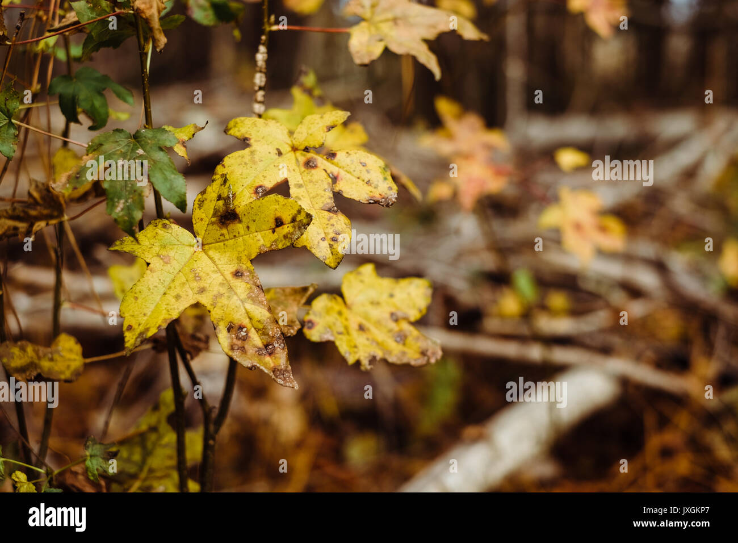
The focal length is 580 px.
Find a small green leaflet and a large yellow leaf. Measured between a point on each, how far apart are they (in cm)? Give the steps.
Small green leaflet: pixel (126, 171), depth ≈ 36.3 cm
Large yellow leaf: pixel (216, 275), depth ≈ 38.9 cm
Offset in the image plane ≈ 8.2 cm
Depth offset = 38.9 − 36.3 = 2.6 cm
Distance = √(offset in the image plane² + depth offset²) = √(8.2² + 2.6²) = 8.6 cm
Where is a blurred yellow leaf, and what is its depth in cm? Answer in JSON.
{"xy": [373, 320], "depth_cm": 49.3}
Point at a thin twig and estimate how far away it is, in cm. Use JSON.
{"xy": [70, 29], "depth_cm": 40.1}
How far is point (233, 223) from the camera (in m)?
0.397
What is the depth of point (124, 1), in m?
0.389
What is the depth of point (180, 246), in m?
0.397
